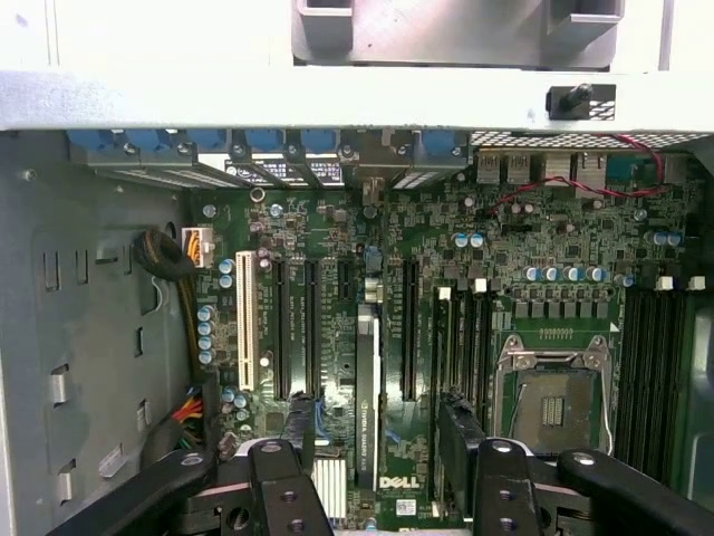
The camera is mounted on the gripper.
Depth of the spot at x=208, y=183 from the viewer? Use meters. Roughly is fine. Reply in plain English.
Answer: The spot at x=208, y=183 appears at a camera distance of 0.24 m.
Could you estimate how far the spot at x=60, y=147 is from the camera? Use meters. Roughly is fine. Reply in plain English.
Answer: Relative to the camera, the spot at x=60, y=147 sits at a depth of 0.16 m.
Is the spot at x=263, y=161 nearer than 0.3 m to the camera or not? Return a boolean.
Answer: true
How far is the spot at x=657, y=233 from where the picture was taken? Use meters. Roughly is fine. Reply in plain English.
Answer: The estimated depth of the spot at x=657, y=233 from the camera is 0.27 m.
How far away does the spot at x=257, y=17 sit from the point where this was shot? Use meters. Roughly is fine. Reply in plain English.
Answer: The camera is separated from the spot at x=257, y=17 by 0.28 m.
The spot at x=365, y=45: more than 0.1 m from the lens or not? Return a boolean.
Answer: true
